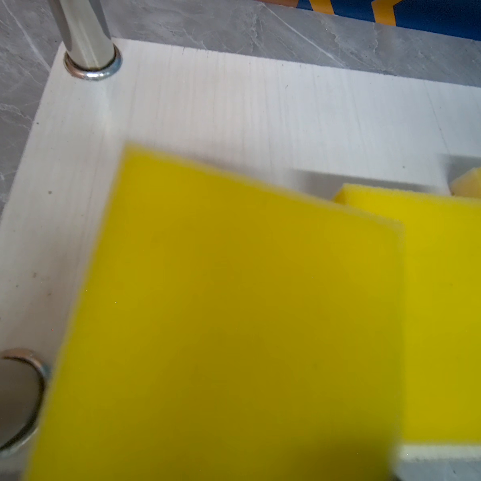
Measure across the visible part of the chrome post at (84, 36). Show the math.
Actual span ≈ 2.3 cm
Endpoints: (64, 42), (108, 31)
Span in the image = √((108 − 64)² + (42 − 31)²) = 45 px
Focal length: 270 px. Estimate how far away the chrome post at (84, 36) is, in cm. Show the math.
Distance = focal length × actual span / span in the image = 270 × 2.3 / 45 = 13.8 cm
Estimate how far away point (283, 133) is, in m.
0.152
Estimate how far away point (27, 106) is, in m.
0.217
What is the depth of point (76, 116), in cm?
14.0
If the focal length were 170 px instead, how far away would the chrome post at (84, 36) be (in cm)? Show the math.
Distance = focal length × actual span / span in the image = 170 × 2.3 / 45 = 8.7 cm
